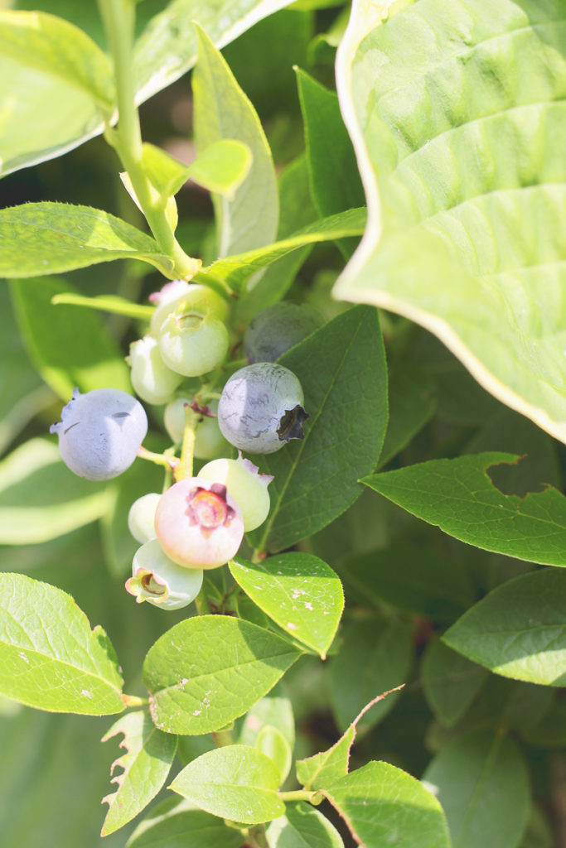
gripper aperture needed for the berry cluster? Measure in cm.
3.0 centimeters.
I'd like to know the width of the blue blueberry at column 100, row 432. Measure in cm.
1.3 centimeters.
Find the depth of the berry stem at column 186, row 445. Measure in cm.
15.1 centimeters.
